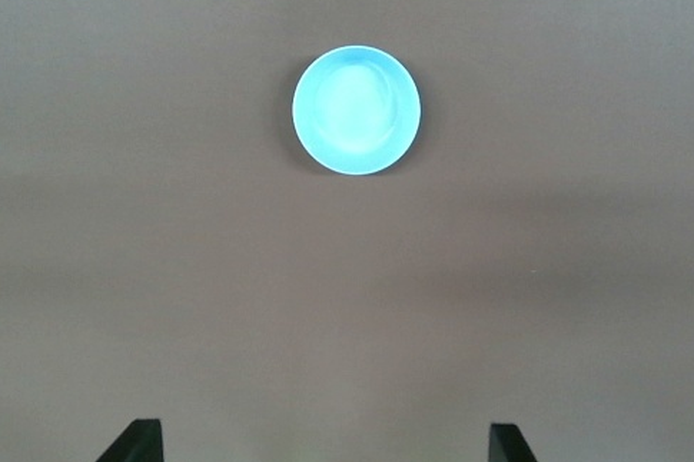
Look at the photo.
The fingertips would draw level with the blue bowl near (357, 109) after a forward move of 41.6 cm.
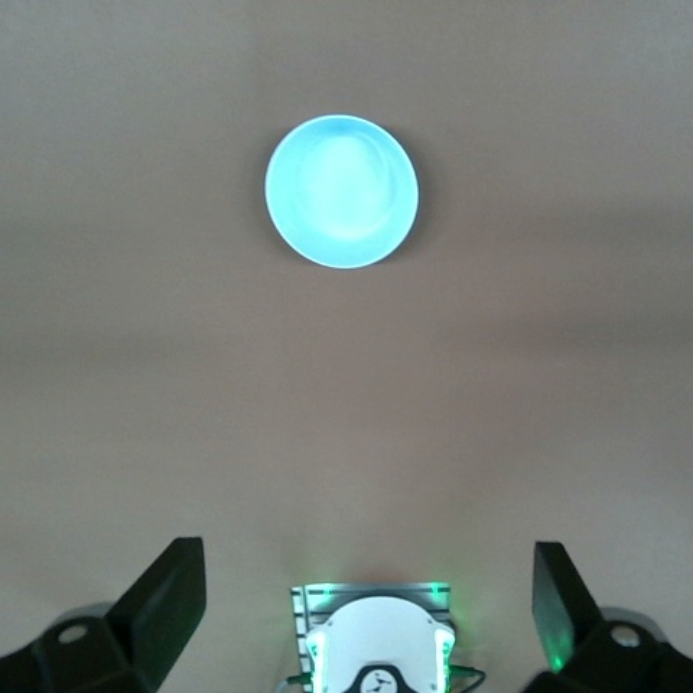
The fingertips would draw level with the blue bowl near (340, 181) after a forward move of 33.9 cm.
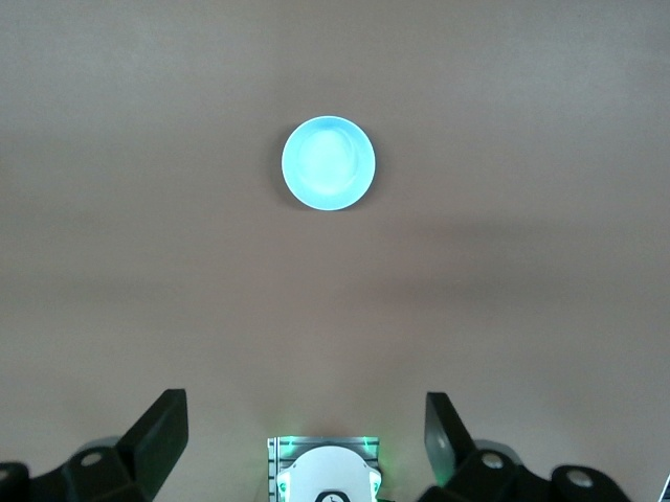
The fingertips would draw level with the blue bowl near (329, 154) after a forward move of 41.5 cm.
